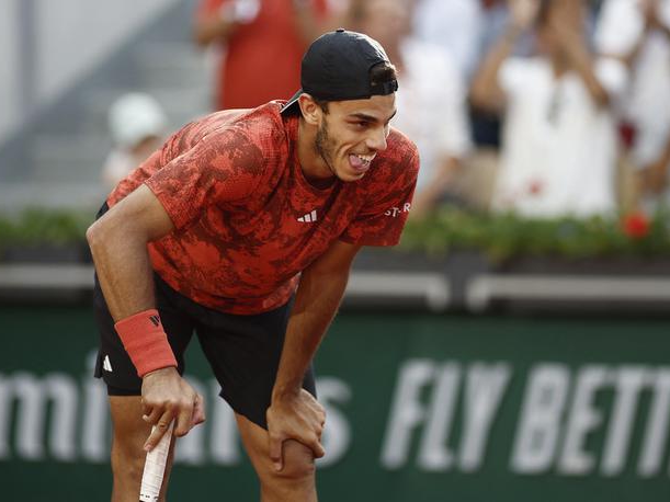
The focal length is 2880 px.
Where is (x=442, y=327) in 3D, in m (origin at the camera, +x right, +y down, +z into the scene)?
(0.55, 0.39, 14.78)

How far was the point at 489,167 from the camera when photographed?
1733cm

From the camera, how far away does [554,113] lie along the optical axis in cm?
1605

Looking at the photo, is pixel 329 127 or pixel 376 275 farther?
pixel 376 275

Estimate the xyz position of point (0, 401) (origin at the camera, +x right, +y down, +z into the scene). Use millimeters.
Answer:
(-1764, 795, 15177)

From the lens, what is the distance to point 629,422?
1473cm

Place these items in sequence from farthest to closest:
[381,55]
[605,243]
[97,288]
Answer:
[605,243] → [97,288] → [381,55]

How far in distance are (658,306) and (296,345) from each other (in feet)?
15.2

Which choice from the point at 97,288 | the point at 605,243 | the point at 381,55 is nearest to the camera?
the point at 381,55

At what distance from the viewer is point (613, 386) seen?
1471 cm

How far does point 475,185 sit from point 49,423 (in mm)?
3422

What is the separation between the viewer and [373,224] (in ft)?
33.1

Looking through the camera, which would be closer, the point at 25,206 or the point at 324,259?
the point at 324,259

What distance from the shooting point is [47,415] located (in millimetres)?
15107

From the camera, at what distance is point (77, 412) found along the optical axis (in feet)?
49.5

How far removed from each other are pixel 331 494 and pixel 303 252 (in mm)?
5249

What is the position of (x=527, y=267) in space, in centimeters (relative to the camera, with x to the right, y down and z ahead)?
(98, 9, 1466)

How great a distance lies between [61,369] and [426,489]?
2029 mm

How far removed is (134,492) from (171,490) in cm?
464

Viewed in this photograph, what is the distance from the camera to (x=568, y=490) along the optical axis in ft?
48.3

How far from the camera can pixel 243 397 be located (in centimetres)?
1084

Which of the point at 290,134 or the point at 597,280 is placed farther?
the point at 597,280

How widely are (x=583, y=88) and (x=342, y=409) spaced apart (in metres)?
2.44
